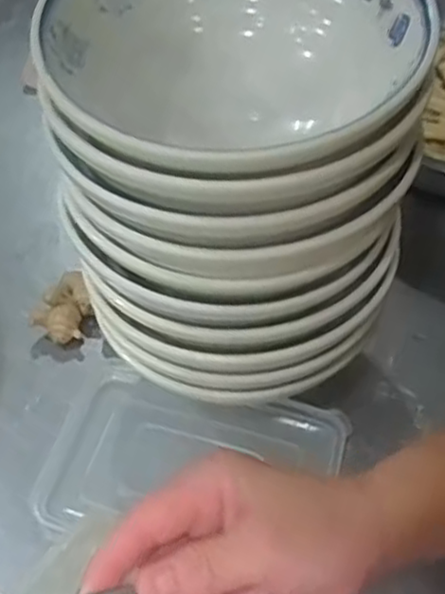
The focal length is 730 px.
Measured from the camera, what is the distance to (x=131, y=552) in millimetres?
312

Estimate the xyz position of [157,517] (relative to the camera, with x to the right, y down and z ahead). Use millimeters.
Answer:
(-28, 94, 315)

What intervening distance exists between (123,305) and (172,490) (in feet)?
0.506

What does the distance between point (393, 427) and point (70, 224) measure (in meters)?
0.314

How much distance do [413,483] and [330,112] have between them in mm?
224

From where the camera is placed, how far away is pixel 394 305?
2.065 ft

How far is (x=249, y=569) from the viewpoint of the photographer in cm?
30.2

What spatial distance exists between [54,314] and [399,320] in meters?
0.291

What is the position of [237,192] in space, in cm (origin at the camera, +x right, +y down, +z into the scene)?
(0.7, -5.0, 34.8)

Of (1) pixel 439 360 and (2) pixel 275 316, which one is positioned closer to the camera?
(2) pixel 275 316

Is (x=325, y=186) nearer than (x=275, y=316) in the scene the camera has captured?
Yes

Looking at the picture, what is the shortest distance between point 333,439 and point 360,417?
0.037m

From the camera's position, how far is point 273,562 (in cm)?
30.2

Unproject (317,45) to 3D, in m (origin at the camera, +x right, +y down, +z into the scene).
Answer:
(0.058, -0.153, 0.444)

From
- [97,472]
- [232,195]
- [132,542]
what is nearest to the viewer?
[132,542]

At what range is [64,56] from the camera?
0.404 meters

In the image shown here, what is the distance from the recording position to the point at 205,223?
36.7cm

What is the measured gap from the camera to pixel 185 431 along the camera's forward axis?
57.3 centimetres

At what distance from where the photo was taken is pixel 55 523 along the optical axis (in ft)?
1.709

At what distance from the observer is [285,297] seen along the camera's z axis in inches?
16.62

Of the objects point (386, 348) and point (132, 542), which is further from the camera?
point (386, 348)

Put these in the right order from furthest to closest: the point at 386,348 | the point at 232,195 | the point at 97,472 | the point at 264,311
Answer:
the point at 386,348
the point at 97,472
the point at 264,311
the point at 232,195

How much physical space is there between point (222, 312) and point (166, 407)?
0.190 metres
